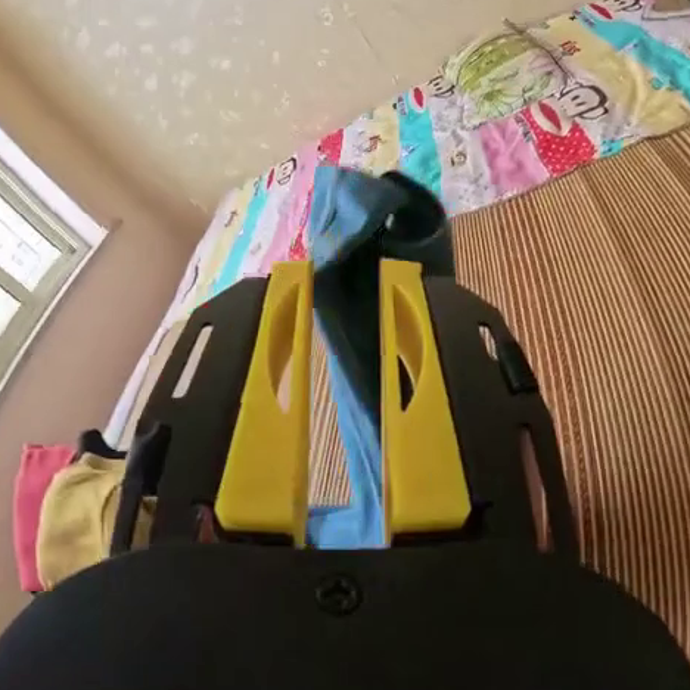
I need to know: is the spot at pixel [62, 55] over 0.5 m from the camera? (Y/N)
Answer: Y.
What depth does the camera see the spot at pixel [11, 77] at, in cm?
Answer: 131.3 cm.
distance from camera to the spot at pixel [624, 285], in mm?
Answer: 470 mm.
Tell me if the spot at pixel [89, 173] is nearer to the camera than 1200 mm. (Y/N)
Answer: N.
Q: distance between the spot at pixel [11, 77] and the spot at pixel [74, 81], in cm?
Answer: 41.1 cm.
